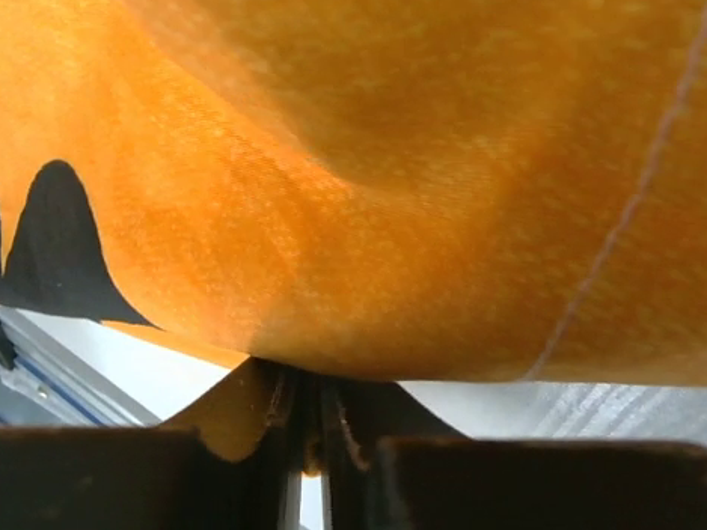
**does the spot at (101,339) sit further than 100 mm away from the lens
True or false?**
true

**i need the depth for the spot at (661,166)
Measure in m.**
Roughly 0.073 m from the viewpoint.

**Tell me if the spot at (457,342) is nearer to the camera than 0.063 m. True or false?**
false

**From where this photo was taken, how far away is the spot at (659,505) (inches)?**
1.3 in.

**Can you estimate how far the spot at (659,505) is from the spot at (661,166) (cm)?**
~5.1 cm

